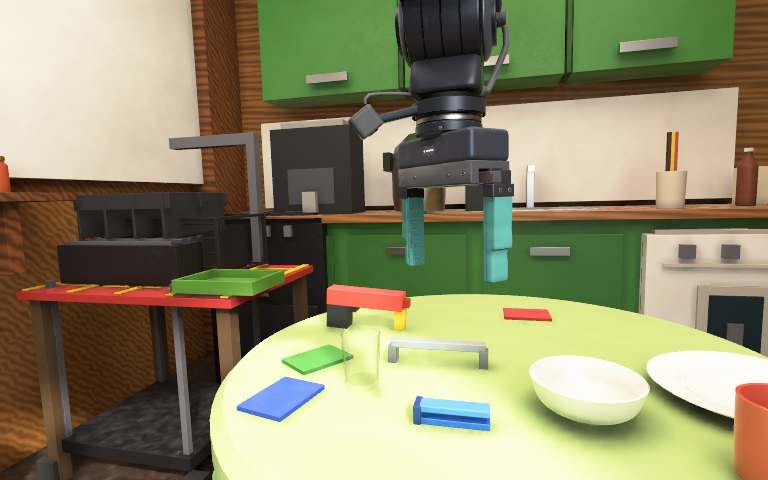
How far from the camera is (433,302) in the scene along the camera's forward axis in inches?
49.43

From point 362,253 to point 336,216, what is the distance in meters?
0.24

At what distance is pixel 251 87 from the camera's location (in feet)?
10.01

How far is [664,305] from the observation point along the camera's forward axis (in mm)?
1857

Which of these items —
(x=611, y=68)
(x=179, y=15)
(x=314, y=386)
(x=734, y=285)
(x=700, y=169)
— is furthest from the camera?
(x=179, y=15)

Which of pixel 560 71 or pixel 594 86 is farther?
pixel 594 86

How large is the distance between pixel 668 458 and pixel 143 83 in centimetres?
272.9

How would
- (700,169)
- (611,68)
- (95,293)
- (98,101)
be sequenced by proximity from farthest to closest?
(700,169), (611,68), (98,101), (95,293)

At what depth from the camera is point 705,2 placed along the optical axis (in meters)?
2.07

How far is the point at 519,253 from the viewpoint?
6.648 feet

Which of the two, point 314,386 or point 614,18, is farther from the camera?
point 614,18

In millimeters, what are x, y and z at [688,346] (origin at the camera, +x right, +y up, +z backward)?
(624, -218, -851)

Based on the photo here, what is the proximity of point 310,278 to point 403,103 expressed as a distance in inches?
53.49

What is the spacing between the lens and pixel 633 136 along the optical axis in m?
2.40

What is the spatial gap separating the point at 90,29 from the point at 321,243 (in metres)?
1.52

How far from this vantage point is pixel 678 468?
481 mm

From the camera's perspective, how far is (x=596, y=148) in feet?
8.06

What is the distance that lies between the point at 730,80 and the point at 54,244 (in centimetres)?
362.5

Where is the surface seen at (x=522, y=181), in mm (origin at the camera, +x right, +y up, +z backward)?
(859, 363, -2576)

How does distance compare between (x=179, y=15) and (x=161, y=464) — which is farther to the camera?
(x=179, y=15)

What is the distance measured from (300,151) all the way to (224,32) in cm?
125.9

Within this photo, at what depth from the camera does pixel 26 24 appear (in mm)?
1731

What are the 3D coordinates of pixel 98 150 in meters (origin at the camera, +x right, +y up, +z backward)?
(-1.409, 0.442, -2.051)
